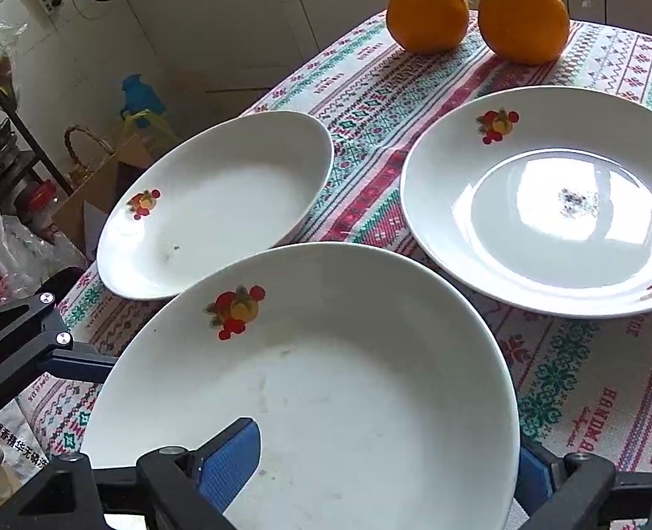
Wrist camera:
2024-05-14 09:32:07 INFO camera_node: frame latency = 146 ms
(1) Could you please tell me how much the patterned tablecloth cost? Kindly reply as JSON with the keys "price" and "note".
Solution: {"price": null, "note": "The price can't be told from the photo."}
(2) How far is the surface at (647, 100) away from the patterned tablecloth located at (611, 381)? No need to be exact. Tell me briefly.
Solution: Approximately 25 cm.
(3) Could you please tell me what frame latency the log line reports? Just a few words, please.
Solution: 146 ms
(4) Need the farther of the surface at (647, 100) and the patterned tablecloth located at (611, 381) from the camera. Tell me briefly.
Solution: That's the surface at (647, 100).
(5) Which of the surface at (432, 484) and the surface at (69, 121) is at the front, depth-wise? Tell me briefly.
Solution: That's the surface at (432, 484).
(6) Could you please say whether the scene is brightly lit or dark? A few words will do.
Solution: Brightly lit
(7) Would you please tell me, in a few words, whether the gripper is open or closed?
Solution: It is open
